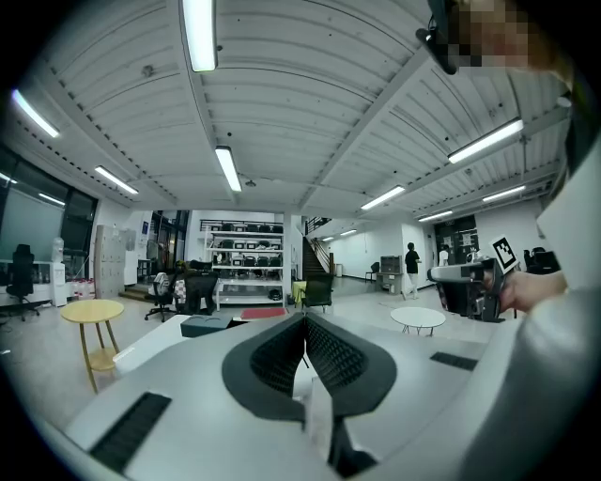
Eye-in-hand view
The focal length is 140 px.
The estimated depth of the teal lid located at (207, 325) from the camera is 56 cm.
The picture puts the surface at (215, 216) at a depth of 524 cm.
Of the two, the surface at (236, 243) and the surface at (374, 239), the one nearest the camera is the surface at (236, 243).
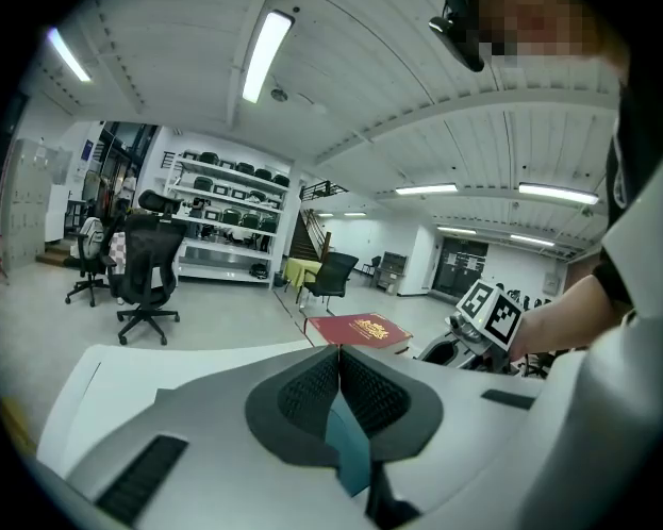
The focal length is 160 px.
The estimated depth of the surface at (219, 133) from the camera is 211 cm.
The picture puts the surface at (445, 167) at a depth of 220 cm.
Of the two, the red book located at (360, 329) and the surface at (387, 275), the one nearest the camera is the red book located at (360, 329).
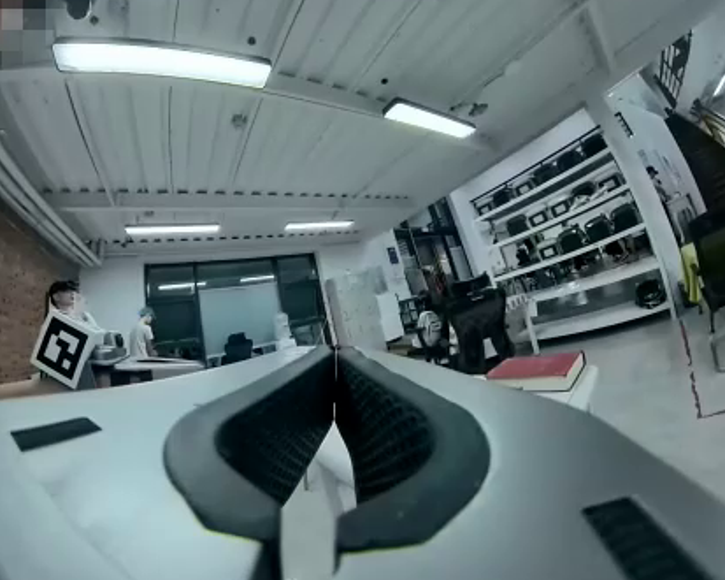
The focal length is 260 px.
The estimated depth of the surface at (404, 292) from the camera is 606 cm.
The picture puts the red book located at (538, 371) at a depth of 75 cm.
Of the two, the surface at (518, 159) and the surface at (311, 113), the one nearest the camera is the surface at (311, 113).
